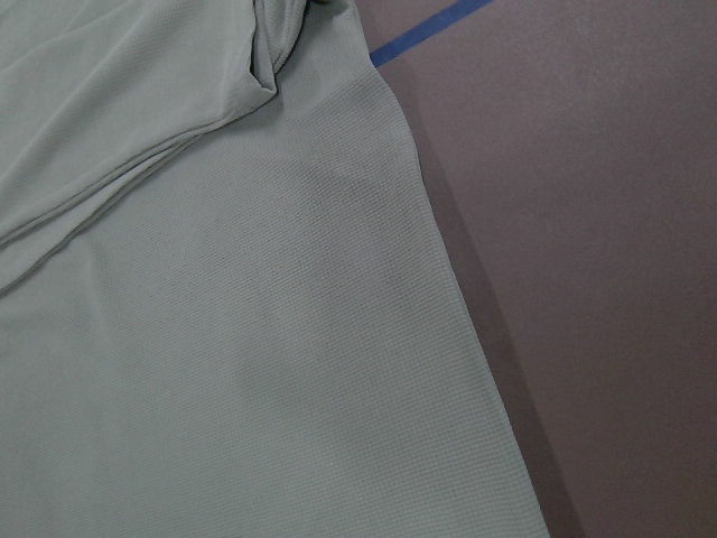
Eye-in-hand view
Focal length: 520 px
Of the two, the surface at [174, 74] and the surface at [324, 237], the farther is the surface at [174, 74].
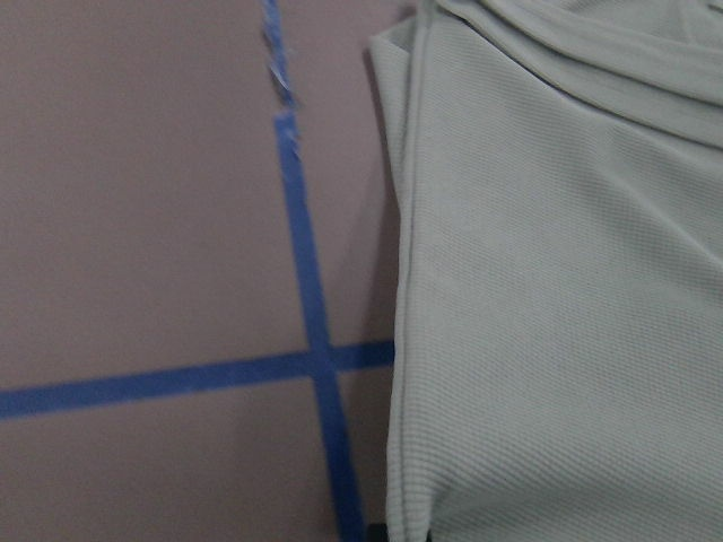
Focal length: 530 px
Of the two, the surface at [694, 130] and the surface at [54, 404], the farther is the surface at [694, 130].
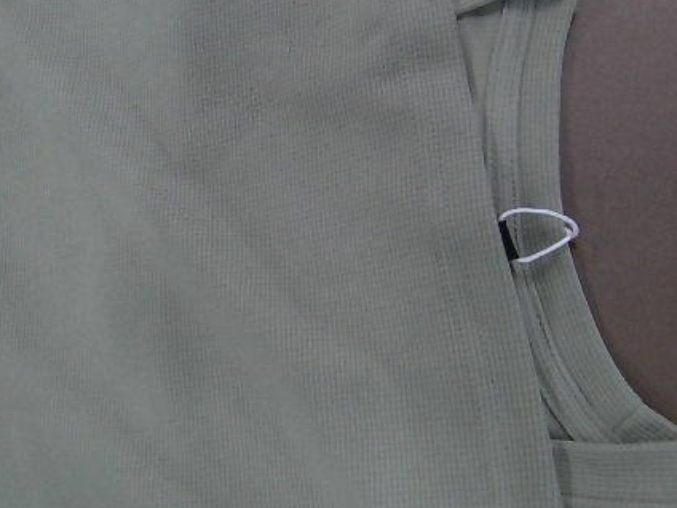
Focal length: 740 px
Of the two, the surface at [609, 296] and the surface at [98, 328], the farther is the surface at [98, 328].
